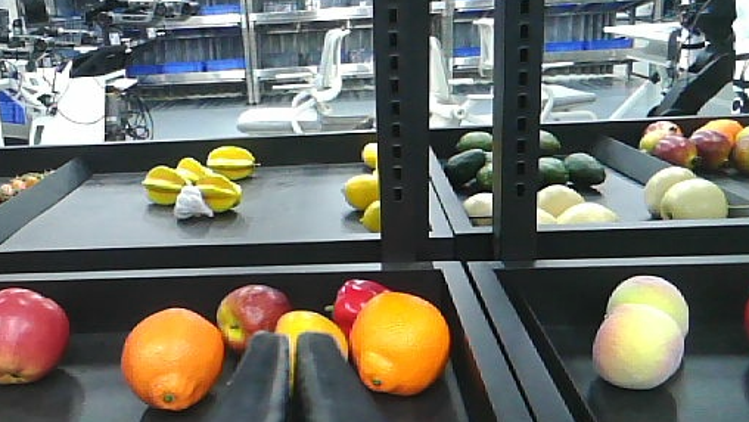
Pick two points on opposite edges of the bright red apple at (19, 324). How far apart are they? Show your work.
True span ≈ 9.3 cm
Endpoints: (19, 288), (19, 382)
Apparent span = 382 - 288 = 94 px
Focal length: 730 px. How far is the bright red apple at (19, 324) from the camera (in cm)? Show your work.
Distance from the camera = focal length * true span / apparent span = 730 * 9.3 / 94 = 72.2 cm
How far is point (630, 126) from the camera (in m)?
1.487
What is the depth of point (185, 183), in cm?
135.0
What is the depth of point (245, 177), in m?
1.520
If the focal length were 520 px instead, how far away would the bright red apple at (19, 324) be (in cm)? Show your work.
Distance from the camera = focal length * true span / apparent span = 520 * 9.3 / 94 = 51.4 cm
